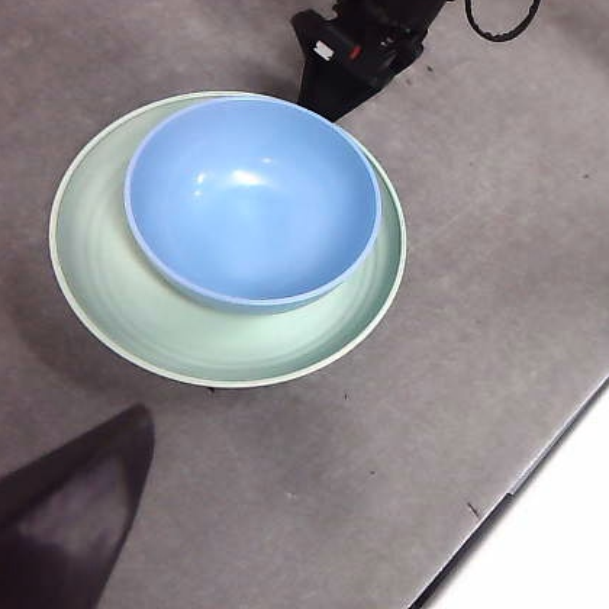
the bowl est. width ... 133 mm
spatial distance the bowl at x=250, y=196 to the plate at x=115, y=305 ... 101 mm
